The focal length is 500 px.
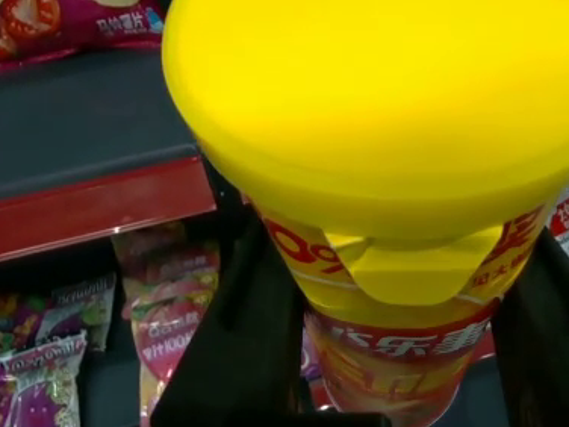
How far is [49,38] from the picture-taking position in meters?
0.440

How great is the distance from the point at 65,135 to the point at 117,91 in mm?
57

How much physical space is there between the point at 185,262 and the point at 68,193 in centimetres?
45.4

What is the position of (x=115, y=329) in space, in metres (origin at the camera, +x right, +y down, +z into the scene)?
(-0.239, 0.167, 0.752)

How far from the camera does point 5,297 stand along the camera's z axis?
2.703 ft

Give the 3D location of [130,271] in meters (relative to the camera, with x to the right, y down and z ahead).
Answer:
(-0.234, 0.091, 0.806)

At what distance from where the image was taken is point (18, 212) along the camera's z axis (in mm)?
343

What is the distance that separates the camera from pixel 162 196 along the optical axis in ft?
1.123

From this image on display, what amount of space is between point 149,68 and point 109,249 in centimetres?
47.0

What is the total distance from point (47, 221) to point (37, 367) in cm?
44.8

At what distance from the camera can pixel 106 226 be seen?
1.146 ft

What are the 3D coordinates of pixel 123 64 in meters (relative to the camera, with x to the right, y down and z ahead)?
(-0.135, -0.127, 0.438)

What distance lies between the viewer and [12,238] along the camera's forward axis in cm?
35.1

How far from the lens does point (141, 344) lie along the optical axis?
690mm

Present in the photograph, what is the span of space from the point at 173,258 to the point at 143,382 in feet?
0.630

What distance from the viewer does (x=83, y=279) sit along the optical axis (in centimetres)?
82.0

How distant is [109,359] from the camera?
0.721 metres

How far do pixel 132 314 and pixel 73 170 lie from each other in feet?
1.352
